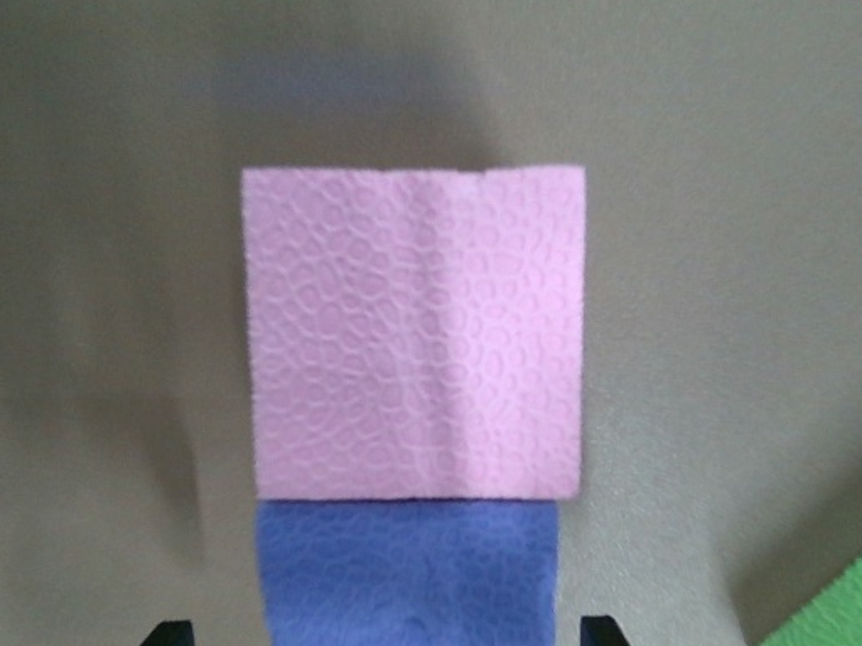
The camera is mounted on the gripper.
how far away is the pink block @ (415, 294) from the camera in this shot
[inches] 4.6 inches
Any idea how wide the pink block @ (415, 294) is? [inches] 2.3 inches
